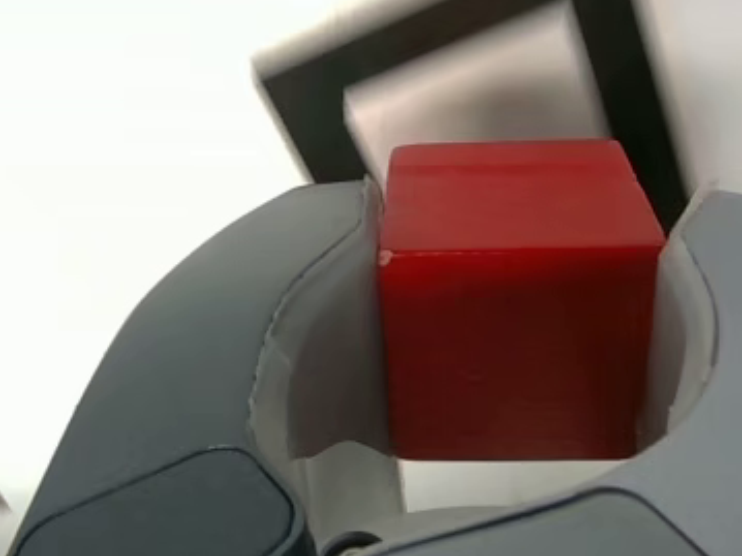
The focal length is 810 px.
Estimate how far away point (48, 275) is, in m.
0.244
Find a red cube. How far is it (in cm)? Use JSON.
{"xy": [519, 249], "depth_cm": 10.8}
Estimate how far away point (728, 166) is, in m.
0.224
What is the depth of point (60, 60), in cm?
21.0
